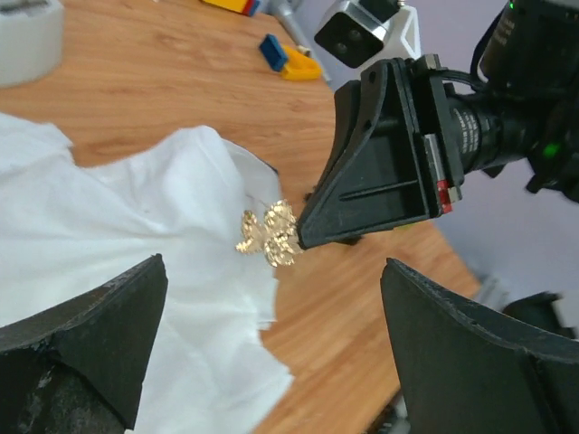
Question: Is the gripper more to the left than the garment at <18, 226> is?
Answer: no

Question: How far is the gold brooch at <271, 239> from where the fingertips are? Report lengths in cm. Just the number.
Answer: 7.5

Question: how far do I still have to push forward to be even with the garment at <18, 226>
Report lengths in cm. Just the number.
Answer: 8.2

